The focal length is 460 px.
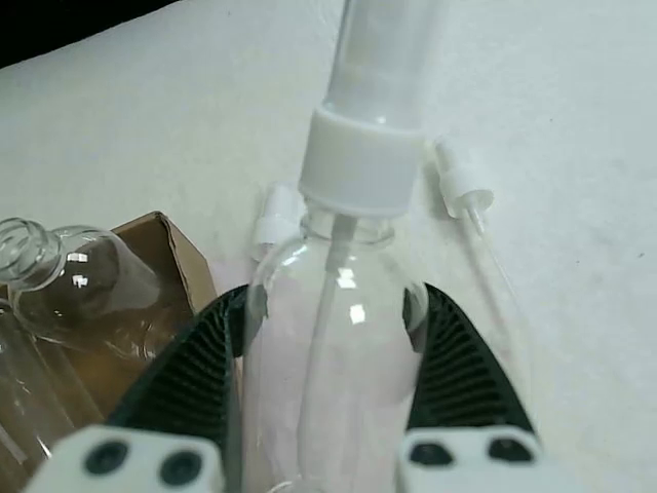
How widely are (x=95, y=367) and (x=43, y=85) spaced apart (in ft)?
0.84

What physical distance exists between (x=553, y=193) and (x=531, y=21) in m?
0.14

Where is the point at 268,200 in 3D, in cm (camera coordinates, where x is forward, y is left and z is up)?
(25.8, 3.9, 2.6)

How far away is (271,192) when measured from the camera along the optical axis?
0.26m

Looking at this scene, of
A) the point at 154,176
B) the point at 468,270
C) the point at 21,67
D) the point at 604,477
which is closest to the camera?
the point at 604,477

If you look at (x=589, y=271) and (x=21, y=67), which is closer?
(x=589, y=271)

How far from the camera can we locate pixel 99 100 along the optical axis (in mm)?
346

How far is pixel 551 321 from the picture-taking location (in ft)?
0.70

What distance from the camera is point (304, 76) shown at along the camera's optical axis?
0.32m

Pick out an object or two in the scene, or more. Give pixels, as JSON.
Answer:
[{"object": "clear bottle", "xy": [329, 350]}]

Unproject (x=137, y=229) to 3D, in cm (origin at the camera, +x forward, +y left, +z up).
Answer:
(20.9, 9.1, 0.8)

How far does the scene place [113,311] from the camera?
0.583ft

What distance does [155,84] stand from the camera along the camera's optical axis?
0.34 metres

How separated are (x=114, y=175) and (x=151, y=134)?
1.50 inches

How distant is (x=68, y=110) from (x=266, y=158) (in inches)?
6.75

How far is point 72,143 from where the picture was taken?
0.33 metres

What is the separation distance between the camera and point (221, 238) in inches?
10.51

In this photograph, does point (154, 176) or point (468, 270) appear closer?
point (468, 270)
